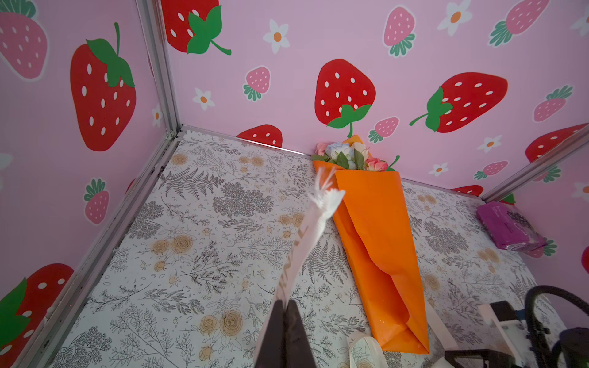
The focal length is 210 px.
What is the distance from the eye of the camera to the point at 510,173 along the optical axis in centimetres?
73.8

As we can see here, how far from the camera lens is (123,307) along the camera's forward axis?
1.159 ft

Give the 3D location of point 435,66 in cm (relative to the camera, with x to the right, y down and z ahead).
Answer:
(37.6, -29.7, 51.6)

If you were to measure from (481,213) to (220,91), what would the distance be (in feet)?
3.015

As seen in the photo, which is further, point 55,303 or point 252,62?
point 252,62

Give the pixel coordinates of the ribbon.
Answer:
[306, 242]

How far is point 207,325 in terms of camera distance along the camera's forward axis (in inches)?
14.45

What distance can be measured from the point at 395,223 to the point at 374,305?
22.0 cm

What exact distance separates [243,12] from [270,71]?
0.129m

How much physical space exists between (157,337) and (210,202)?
265 mm

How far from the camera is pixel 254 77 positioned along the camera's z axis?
0.563 m

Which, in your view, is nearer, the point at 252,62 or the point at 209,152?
the point at 252,62

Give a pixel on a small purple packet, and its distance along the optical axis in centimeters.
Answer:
[510,231], 62.1 centimeters

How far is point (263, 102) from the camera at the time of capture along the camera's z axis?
2.007ft

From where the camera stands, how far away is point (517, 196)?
29.14 inches

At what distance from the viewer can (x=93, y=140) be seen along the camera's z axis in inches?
15.16

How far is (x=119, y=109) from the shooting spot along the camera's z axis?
0.437 m

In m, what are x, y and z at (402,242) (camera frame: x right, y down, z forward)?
(0.296, 0.120, 0.523)

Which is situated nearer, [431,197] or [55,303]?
[55,303]
